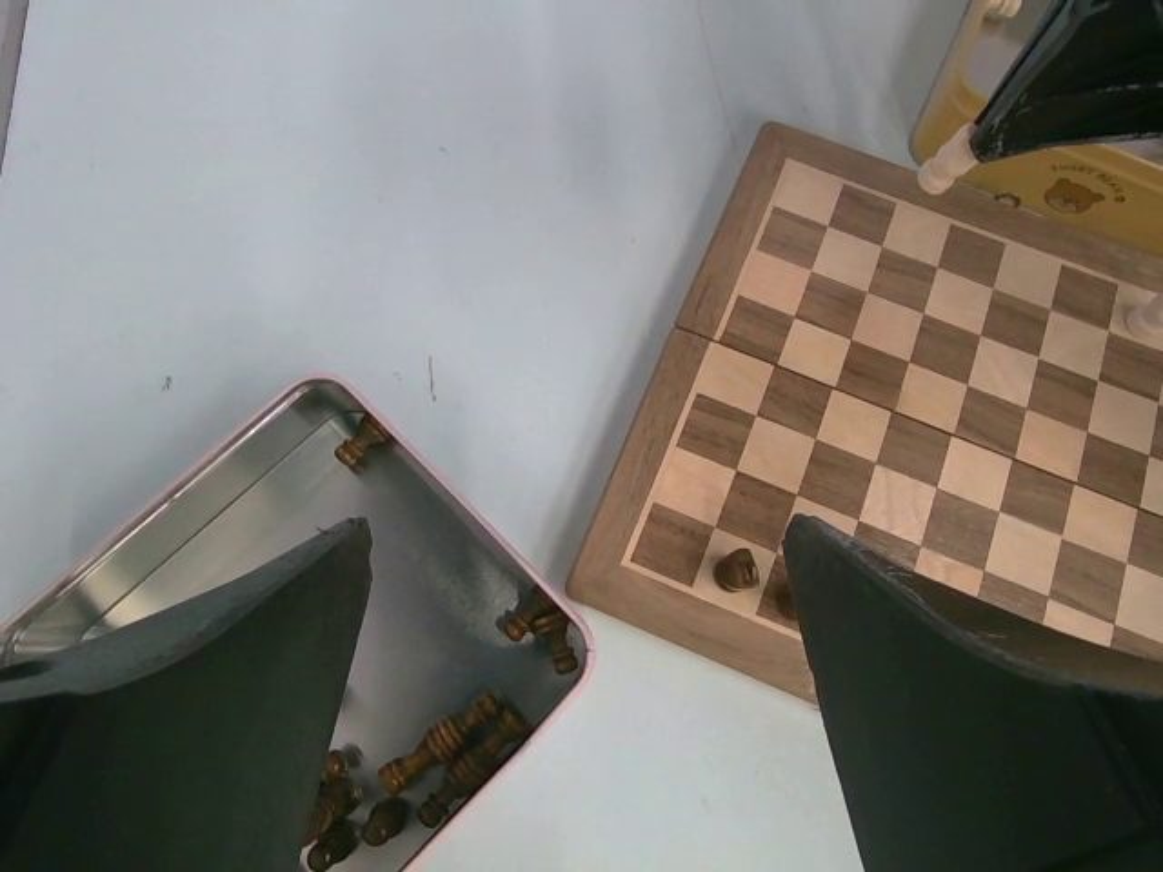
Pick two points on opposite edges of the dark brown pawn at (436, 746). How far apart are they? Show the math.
Real span ≈ 5.9 cm
Opposite edges: (386, 788), (498, 696)
Span in the image = √((498 − 386)² + (788 − 696)²) = 145 px
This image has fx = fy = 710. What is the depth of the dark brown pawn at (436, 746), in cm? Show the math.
Distance from the camera = focal length × real span ÷ span in the image = 710 × 5.9 ÷ 145 = 28.9 cm
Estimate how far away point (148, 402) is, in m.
0.364
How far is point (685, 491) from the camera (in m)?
0.331
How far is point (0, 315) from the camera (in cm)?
37.7
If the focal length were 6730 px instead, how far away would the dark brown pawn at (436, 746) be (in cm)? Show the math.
Distance from the camera = focal length × real span ÷ span in the image = 6730 × 5.9 ÷ 145 = 273.8 cm
